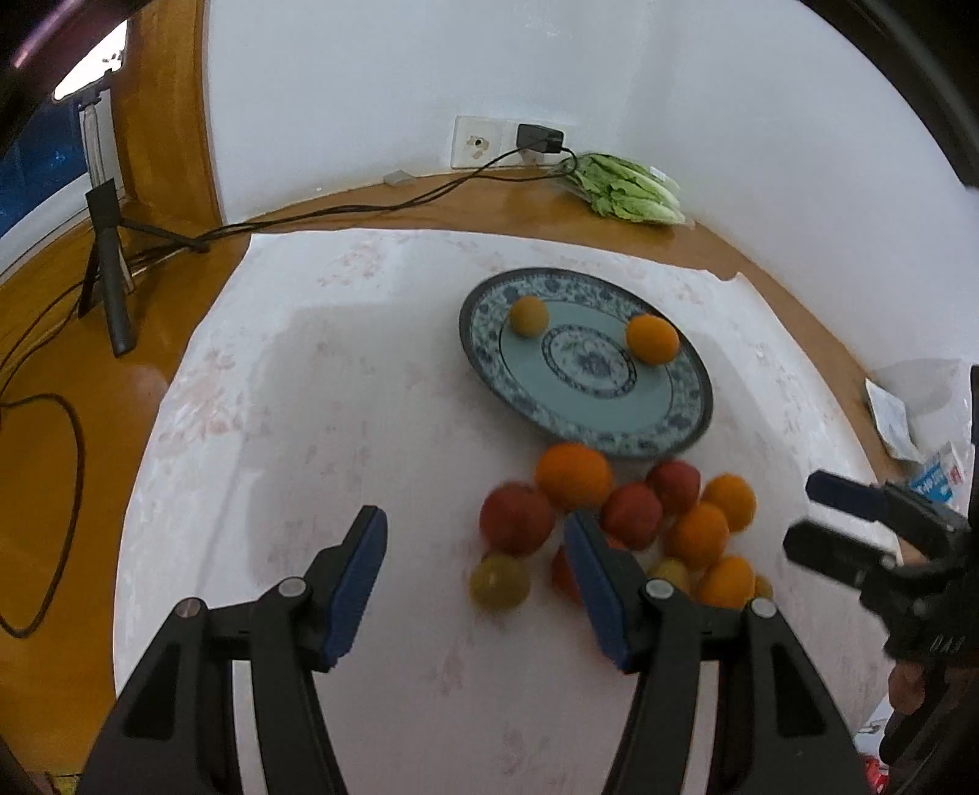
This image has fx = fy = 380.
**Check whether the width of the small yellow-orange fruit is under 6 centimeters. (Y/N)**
Y

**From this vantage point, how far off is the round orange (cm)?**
22

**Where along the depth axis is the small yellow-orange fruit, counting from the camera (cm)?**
23

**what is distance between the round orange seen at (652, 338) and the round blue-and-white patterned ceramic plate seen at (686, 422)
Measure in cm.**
6

